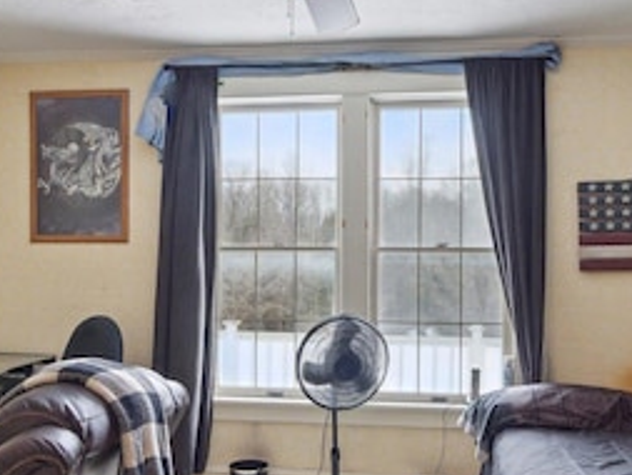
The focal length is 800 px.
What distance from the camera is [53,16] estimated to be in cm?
385

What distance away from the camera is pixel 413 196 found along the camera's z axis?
170 inches

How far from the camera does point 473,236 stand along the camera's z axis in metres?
4.26

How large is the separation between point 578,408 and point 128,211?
2537 millimetres

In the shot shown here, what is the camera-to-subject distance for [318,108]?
14.5 ft

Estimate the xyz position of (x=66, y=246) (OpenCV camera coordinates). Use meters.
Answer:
(-1.38, 0.06, 4.45)

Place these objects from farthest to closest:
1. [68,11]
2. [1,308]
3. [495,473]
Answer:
[1,308] → [68,11] → [495,473]

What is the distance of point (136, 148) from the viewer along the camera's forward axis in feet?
14.5

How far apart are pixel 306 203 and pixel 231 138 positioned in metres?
0.56

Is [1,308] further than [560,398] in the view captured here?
Yes

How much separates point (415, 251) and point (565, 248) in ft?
2.52

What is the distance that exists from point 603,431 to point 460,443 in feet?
2.77

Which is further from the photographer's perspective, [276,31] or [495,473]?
[276,31]

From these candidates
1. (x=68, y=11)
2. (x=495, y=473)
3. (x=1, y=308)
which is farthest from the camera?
(x=1, y=308)

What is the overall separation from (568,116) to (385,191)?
3.27 ft

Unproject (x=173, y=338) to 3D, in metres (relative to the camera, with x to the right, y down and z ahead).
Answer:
(-0.75, 0.54, 4.16)

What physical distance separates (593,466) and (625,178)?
5.73 feet

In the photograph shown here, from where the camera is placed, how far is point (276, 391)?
170 inches

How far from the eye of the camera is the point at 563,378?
3.98 m

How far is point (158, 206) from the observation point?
437 centimetres

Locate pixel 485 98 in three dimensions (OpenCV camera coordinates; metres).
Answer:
(0.85, -0.68, 4.07)

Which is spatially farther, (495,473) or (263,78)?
(263,78)

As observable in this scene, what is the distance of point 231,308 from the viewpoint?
4435mm
